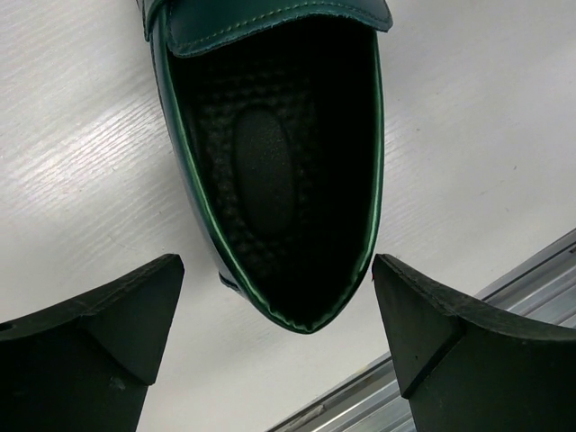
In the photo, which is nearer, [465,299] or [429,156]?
[465,299]

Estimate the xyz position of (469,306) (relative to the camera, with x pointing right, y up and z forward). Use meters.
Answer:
(0.044, -0.021, 0.086)

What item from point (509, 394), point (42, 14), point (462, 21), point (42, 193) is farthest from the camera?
point (462, 21)

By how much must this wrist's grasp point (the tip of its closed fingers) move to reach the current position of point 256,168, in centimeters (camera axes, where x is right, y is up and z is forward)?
(-1.5, 4.7, 5.9)

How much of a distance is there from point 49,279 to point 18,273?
17 mm

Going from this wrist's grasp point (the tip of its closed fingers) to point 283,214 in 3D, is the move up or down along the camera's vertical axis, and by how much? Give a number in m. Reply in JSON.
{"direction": "up", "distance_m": 0.020}

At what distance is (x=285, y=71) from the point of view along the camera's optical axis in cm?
19.7

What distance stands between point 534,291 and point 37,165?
14.57 inches

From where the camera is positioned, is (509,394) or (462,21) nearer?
(509,394)

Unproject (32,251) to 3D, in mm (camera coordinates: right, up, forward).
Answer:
(-151, -18, 204)

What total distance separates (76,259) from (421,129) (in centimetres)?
23.3

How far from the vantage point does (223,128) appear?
0.199 metres

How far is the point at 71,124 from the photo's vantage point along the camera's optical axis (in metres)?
0.191

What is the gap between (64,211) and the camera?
7.96 inches

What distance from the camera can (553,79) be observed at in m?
0.242

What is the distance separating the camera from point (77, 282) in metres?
0.215

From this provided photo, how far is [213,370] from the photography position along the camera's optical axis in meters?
0.252

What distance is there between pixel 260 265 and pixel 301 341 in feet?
0.254

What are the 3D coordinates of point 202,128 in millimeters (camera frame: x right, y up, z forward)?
(-49, 52, 196)

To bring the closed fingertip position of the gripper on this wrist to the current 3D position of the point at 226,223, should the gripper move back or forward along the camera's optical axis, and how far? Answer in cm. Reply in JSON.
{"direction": "forward", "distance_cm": 6.2}

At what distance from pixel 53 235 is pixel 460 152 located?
0.266 metres

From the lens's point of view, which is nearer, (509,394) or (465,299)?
(509,394)

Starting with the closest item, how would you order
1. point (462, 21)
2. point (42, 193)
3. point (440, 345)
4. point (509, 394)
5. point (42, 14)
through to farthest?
point (509, 394) → point (440, 345) → point (42, 14) → point (42, 193) → point (462, 21)

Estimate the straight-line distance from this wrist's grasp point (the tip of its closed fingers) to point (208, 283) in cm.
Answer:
10.0

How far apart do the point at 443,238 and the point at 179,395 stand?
0.224 m

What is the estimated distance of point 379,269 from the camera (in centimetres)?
13.9

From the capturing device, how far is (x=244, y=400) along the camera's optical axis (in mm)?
264
